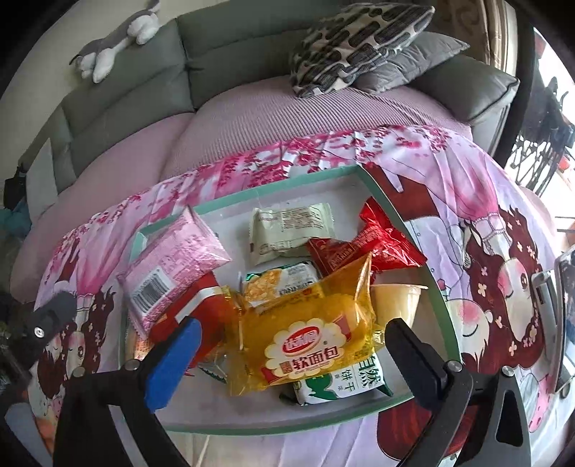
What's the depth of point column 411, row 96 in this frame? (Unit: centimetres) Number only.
38.3

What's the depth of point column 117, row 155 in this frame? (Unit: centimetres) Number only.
54.0

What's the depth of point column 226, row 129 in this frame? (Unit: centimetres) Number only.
39.7

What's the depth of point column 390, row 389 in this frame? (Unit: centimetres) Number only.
13.2

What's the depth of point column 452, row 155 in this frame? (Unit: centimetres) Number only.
26.0

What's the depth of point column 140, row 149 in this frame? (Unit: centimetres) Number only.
50.8

